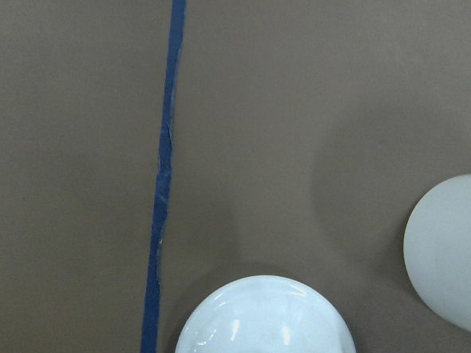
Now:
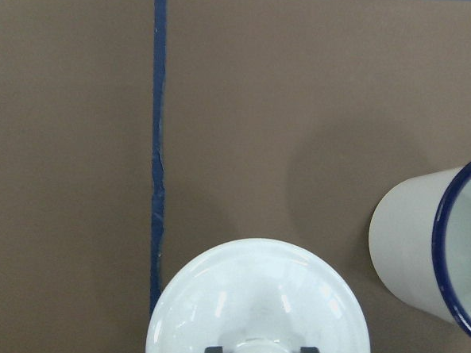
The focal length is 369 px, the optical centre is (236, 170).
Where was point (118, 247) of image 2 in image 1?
[116, 231]
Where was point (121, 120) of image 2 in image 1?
[129, 88]
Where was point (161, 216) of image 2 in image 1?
[166, 199]
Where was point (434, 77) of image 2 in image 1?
out of view
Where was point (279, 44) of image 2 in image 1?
[314, 12]
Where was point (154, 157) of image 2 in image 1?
[163, 132]
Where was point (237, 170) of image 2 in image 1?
[257, 152]
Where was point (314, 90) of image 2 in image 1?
[352, 67]
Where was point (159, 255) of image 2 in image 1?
[161, 242]
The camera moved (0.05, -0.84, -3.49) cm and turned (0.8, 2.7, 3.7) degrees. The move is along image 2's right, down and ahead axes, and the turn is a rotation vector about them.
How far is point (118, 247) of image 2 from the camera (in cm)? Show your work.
In image 1: (116, 231)
Lens distortion: small
Corrected for the turn = (116, 231) rotated by (-0.8, -2.7, -3.7) degrees = (101, 246)
Disparity in x = 101 - 118 = -17 px
Pixels from centre = 101 - 236 = -135 px
Depth = (focal length * move right - pixels from centre * move ahead) / disparity = (369 * 0.05 - (-135) * (-3.49)) / (-17) = (18.45 - 471.15) / (-17) = -452.7 / (-17) = 26.6 cm
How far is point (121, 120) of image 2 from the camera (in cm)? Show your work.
In image 1: (129, 88)
Lens distortion: small
Corrected for the turn = (129, 88) rotated by (-0.8, -2.7, -3.7) degrees = (105, 100)
Disparity in y = 100 - 120 = -20 px
Pixels from centre = 100 - 170 = -70 px
Depth = (focal length * move down - pixels from centre * move ahead) / disparity = (369 * (-0.84) - (-70) * (-3.49)) / (-20) = (-309.96 - 244.3) / (-20) = -554.26 / (-20) = 27.7 cm
